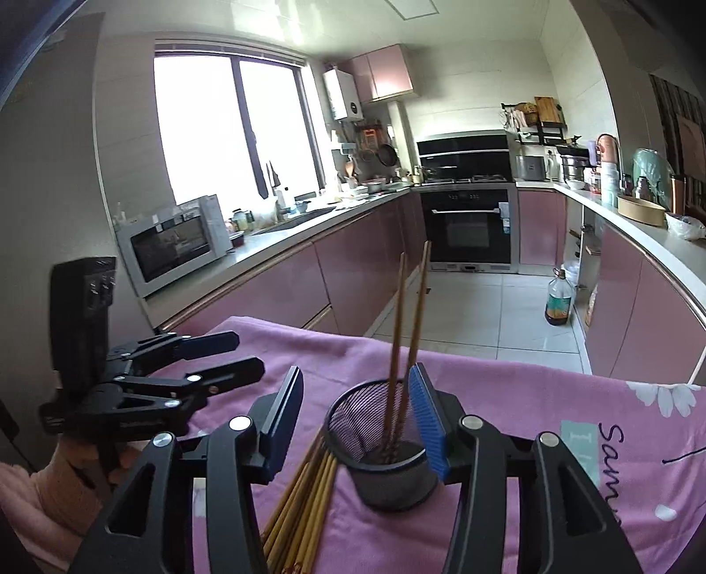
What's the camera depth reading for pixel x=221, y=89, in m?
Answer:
I'd estimate 1.2 m.
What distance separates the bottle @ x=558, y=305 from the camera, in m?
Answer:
Maybe 1.3 m.
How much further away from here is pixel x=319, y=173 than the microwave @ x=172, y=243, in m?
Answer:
1.4 m.
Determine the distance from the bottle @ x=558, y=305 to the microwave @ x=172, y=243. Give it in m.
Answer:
It's about 1.9 m.
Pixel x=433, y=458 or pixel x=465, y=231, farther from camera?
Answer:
Pixel x=465, y=231 is the more distant one.
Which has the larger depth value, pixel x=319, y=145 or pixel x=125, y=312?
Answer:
Pixel x=319, y=145 is further.
